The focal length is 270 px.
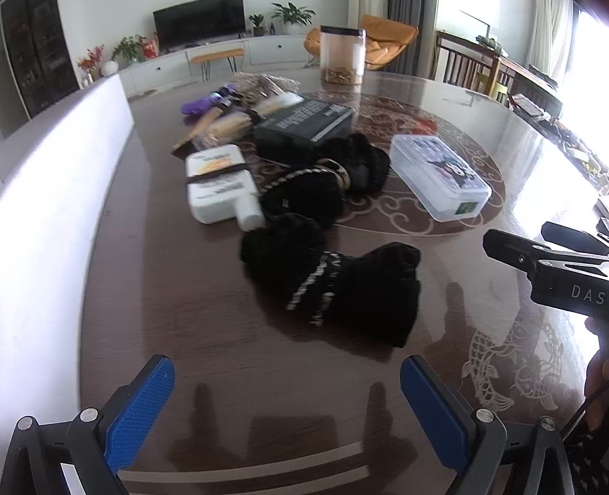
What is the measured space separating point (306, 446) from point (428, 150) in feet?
0.797

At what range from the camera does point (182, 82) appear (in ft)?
7.047

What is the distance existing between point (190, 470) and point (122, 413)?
0.067 metres

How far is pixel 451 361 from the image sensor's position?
5.06 inches

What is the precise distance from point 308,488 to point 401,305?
0.336ft

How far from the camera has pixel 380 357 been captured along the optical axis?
131 mm

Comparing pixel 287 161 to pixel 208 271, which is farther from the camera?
pixel 287 161

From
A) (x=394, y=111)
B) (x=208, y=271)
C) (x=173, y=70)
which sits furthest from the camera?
(x=173, y=70)

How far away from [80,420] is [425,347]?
16.4cm

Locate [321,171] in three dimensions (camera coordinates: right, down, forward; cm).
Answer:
(1.2, -5.3, 18.1)

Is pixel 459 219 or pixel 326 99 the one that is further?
pixel 326 99

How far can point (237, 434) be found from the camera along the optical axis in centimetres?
10.4

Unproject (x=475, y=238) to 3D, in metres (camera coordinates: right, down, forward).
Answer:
(0.142, -0.012, 0.191)

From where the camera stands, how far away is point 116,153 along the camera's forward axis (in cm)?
25.7

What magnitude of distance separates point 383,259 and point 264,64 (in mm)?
2871

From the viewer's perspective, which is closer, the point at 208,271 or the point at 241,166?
the point at 208,271

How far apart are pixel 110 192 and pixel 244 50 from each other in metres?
2.471

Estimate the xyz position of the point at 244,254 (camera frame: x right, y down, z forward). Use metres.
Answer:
(-0.034, 0.004, 0.150)

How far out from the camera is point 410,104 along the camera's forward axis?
1.258 feet

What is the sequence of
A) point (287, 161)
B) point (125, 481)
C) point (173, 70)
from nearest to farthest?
point (125, 481), point (287, 161), point (173, 70)

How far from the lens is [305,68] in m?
0.511

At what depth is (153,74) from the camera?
1.973m

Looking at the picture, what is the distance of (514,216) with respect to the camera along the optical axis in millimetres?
218
